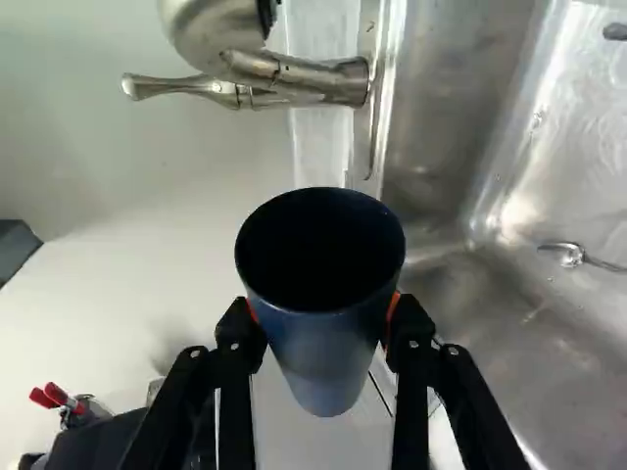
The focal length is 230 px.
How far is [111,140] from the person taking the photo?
0.33m

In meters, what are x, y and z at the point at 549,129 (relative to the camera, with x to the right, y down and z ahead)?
(0.280, -0.142, 0.279)

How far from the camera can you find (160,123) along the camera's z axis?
34.0 centimetres

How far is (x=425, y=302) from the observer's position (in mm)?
298

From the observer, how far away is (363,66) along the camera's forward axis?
272mm

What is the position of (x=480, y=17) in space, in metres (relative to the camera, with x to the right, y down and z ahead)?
(0.166, -0.238, 0.234)

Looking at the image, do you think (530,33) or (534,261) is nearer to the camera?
(530,33)

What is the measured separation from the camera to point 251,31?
3.68 inches

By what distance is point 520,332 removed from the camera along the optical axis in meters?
0.27

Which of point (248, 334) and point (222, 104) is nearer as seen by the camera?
point (248, 334)

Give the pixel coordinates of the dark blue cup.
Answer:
(328, 361)

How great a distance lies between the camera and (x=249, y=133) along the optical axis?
0.39 meters

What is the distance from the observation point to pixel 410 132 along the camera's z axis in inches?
11.56

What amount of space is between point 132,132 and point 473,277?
0.53 m

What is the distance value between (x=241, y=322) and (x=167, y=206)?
1.224ft

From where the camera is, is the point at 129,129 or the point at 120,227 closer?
the point at 129,129

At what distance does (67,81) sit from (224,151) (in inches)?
7.91

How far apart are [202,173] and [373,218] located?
1.199 feet
